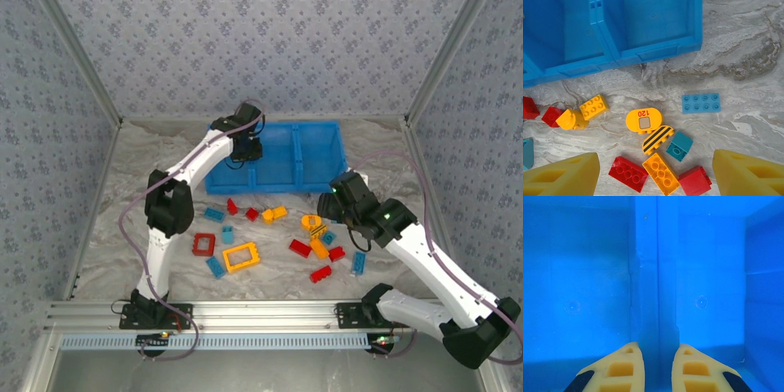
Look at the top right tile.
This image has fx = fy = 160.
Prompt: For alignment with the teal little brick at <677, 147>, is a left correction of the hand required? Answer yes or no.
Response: no

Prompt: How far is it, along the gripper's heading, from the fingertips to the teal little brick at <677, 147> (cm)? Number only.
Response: 13.2

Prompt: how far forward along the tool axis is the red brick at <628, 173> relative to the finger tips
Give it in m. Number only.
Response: 0.121

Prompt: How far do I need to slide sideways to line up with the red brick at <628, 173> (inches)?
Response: left 1.8

